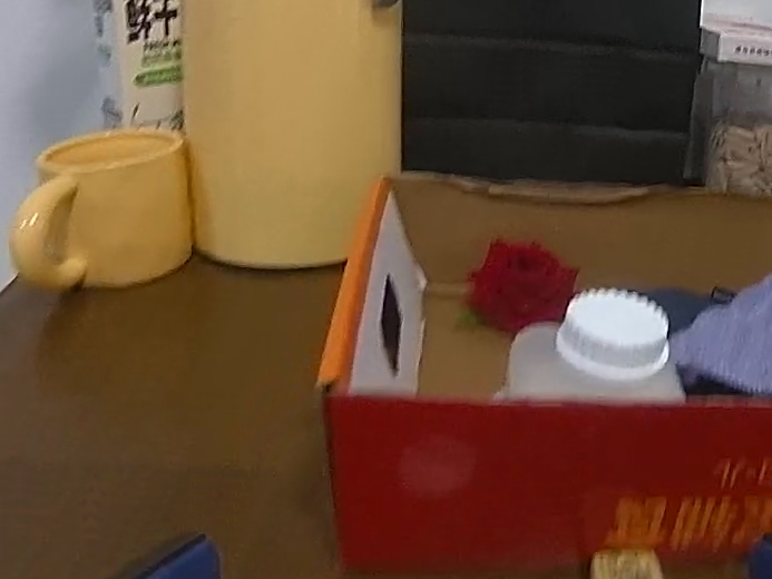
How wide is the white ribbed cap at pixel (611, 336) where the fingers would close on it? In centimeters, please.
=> About 3.9 cm.
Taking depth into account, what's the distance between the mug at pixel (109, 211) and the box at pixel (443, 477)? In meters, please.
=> About 0.311 m.
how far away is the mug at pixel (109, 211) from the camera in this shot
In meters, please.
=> About 0.448 m.
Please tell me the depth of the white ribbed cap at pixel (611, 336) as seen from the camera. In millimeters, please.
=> About 286 mm.
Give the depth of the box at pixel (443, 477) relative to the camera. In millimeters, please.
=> About 246 mm.
